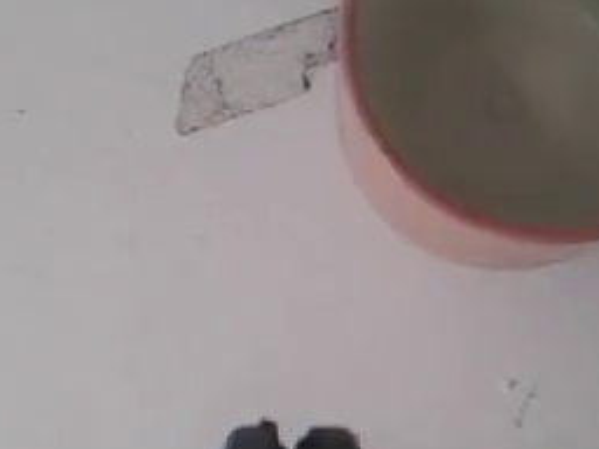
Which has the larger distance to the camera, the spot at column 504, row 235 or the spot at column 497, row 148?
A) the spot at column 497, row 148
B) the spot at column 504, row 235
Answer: A
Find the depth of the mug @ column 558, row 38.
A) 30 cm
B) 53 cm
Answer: A
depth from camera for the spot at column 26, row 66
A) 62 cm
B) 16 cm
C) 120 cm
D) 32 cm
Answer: D
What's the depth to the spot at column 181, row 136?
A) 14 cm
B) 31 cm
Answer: B
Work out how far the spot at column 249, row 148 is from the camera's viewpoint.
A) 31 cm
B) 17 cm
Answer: A
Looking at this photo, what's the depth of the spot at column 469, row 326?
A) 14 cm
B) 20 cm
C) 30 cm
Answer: C
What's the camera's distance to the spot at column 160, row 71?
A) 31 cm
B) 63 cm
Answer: A
